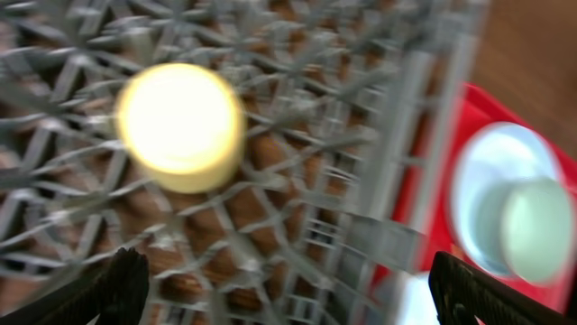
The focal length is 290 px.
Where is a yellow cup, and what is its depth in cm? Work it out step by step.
Position in the image: (181, 127)
Edge pixels: (139, 164), (230, 85)
Apparent span = sqrt((230 - 139)^2 + (164 - 85)^2) = 121 px
True span ≈ 6.2 cm
Depth = focal length * true span / apparent span = 290 * 6.2 / 121 = 14.9 cm
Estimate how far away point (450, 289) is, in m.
0.083
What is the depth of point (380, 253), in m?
0.226
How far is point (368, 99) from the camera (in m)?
0.299
